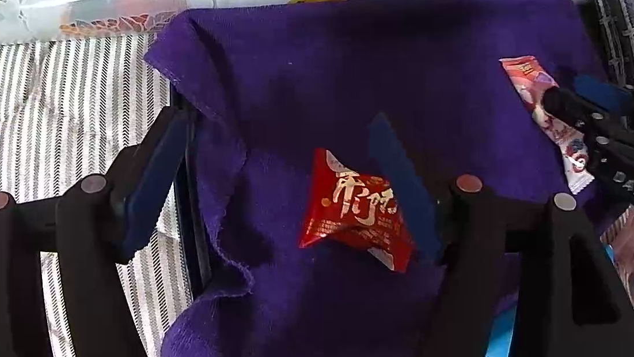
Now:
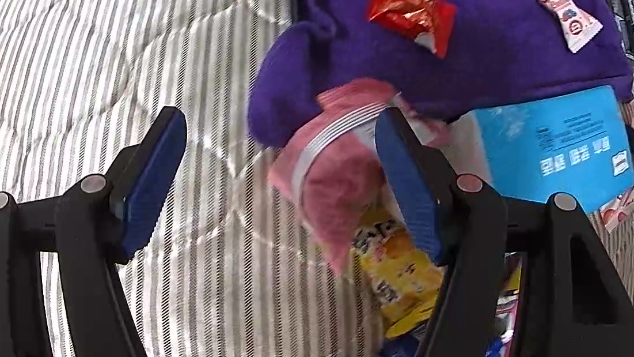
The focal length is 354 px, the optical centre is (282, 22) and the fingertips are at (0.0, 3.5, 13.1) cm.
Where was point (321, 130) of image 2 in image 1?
out of view
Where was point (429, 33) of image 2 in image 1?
[385, 249]
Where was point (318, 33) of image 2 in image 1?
[231, 296]
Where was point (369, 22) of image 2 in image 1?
[303, 247]
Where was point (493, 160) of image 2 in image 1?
out of view
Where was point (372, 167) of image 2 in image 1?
out of view
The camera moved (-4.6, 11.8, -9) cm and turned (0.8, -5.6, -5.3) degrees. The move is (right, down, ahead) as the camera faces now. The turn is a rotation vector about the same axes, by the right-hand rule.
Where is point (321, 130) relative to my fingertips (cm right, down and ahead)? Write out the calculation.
Same point in image 1: out of view, so can't triangulate
Depth by eye ≈ 14.9 cm
Right of the camera ≈ 1.7 cm
Down from the camera ≈ 4.7 cm
From the fingertips = (right, down, depth) - fingertips = (1.7, 4.7, 14.9) - (0.0, 3.5, 13.1) = (1.7, 1.2, 1.8) cm
Between the fingers? maybe
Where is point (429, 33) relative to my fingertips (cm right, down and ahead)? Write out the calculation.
Same point in image 1: (385, 249)
Lens distortion: too large to triangulate
Depth by eye ≈ 23.4 cm
Right of the camera ≈ 10.4 cm
Down from the camera ≈ 0.8 cm
From the fingertips = (right, down, depth) - fingertips = (10.4, 0.8, 23.4) - (0.0, 3.5, 13.1) = (10.4, -2.7, 10.3) cm
Between the fingers? no
